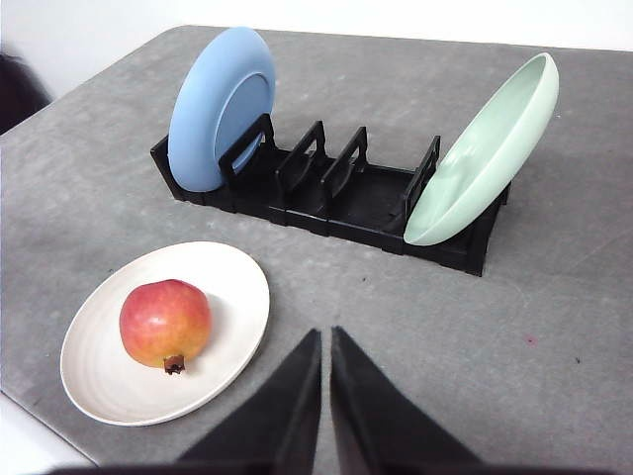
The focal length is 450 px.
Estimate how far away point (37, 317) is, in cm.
49.2
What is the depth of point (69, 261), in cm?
54.7
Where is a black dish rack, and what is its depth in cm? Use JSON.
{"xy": [343, 197], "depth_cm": 53.2}
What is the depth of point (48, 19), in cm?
129.9
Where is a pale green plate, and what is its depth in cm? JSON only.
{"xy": [524, 118], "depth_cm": 31.5}
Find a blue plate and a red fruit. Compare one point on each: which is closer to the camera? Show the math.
Blue plate: pixel (227, 89), depth ≈ 46.6 cm
Red fruit: pixel (165, 314), depth ≈ 38.2 cm
Comparison: 38.2 < 46.6
Closer: red fruit
